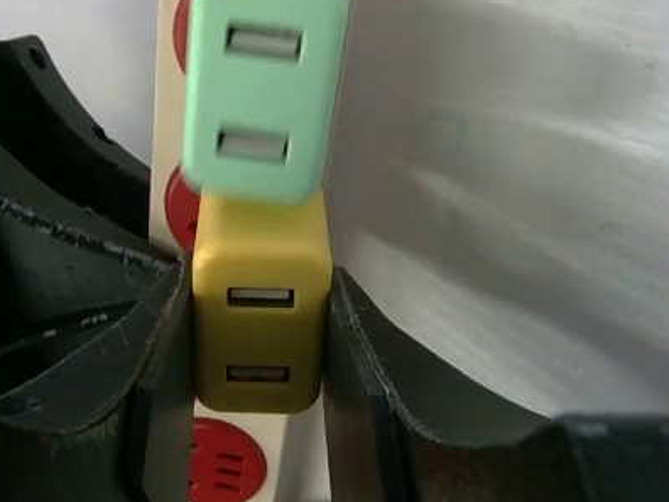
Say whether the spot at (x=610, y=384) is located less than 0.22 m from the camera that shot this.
yes
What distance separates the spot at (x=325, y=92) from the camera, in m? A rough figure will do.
0.12 m
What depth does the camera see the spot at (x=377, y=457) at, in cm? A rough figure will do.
7 cm
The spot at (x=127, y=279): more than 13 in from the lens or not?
no
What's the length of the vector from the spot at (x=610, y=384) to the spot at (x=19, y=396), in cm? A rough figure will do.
13 cm
